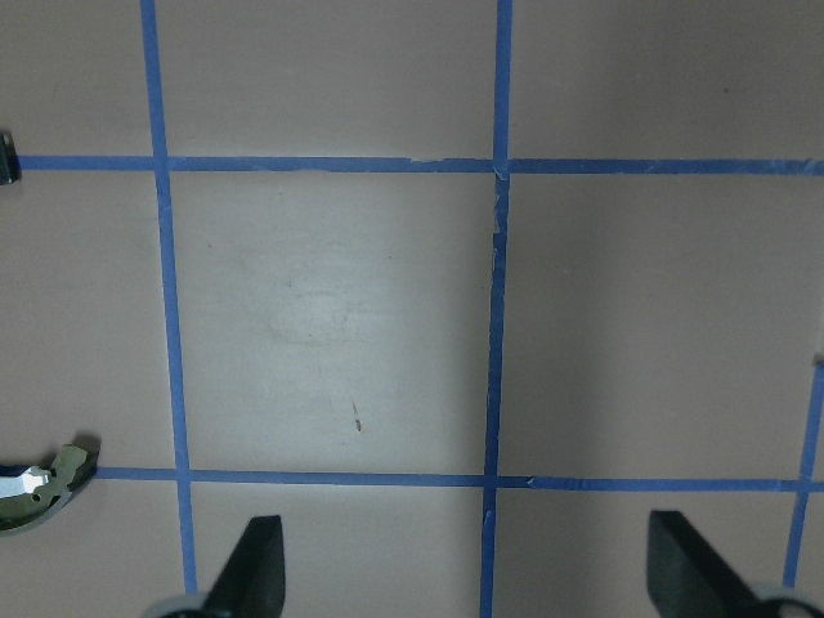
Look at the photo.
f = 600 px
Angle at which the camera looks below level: 78°
